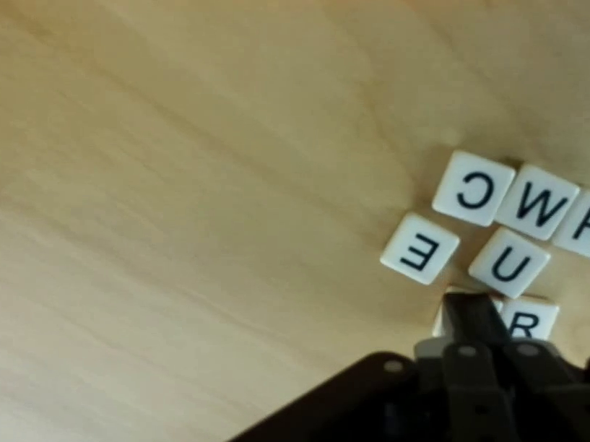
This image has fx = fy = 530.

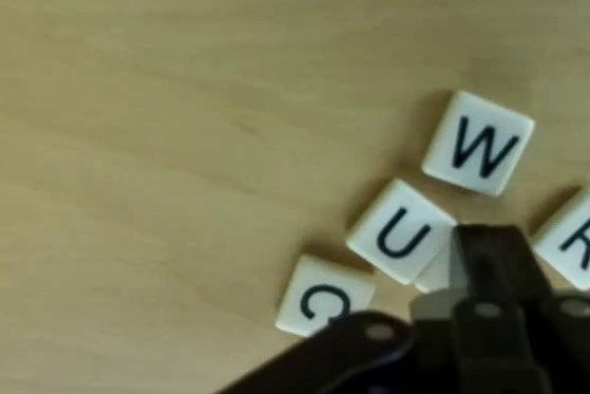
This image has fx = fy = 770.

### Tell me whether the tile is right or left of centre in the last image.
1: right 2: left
1

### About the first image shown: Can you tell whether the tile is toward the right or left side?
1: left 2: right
2

